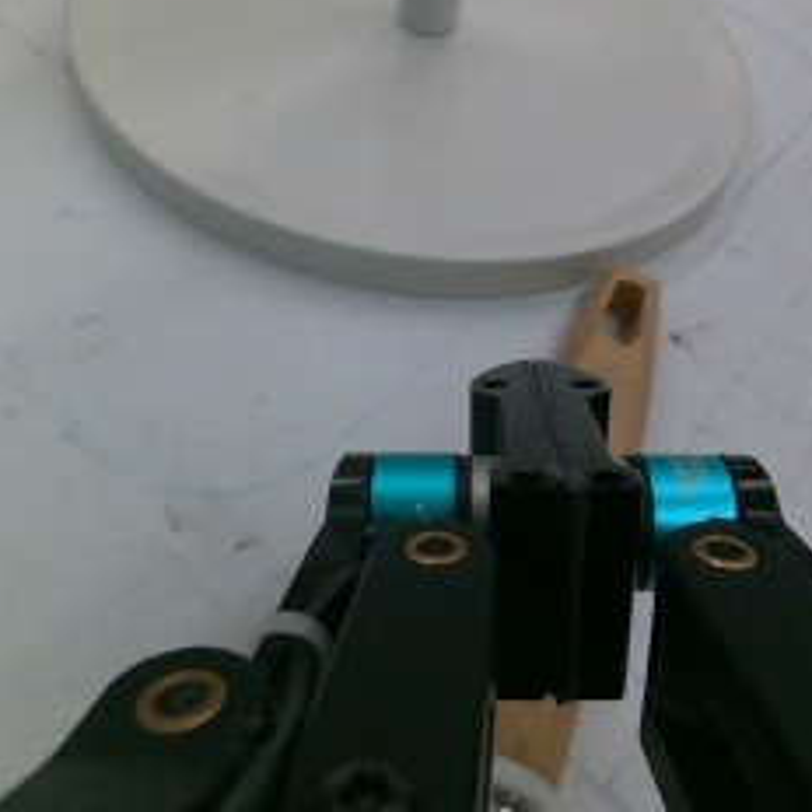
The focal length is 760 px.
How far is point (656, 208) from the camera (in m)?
0.20
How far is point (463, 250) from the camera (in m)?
0.18
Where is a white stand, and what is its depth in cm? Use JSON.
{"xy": [488, 159], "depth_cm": 20.4}
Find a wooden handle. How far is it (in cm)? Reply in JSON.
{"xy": [614, 330], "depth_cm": 18.0}
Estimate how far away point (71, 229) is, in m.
0.18
